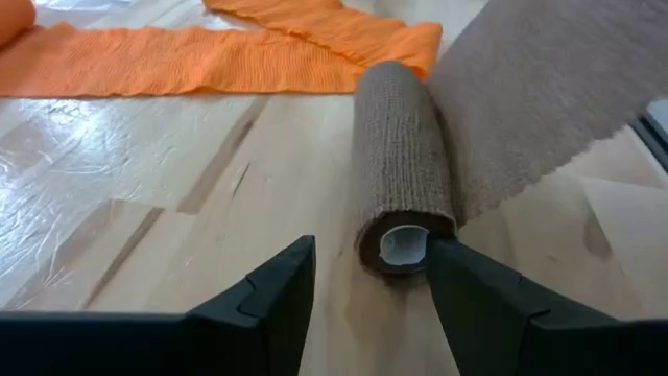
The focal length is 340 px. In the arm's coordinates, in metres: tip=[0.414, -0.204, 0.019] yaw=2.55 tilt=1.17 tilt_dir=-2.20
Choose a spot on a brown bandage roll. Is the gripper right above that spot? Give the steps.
Brown bandage roll: pixel (405, 172)
Going straight down, the gripper lands at: (367, 250)
Offset right in the picture ~ 0.011 m
Offset up in the picture ~ 0.019 m
Picture right, in the arm's axes = (cos(yaw), sin(yaw)) = (cos(2.55), sin(2.55)) = (-0.830, 0.558)
Picture up, in the arm's axes = (-sin(yaw), cos(yaw)) = (-0.558, -0.830)
Move = offset right * picture right + offset up * picture up = 0.011 * (-0.830, 0.558) + 0.019 * (-0.558, -0.830) = (-0.020, -0.010) m
New position = tip + move = (0.414, -0.204) + (-0.020, -0.010) = (0.394, -0.214) m
Length of the move = sqrt((-0.020)**2 + (-0.010)**2) = 0.022 m
Lined up (within 0.02 m)? 0.022 >= 0.02, so no
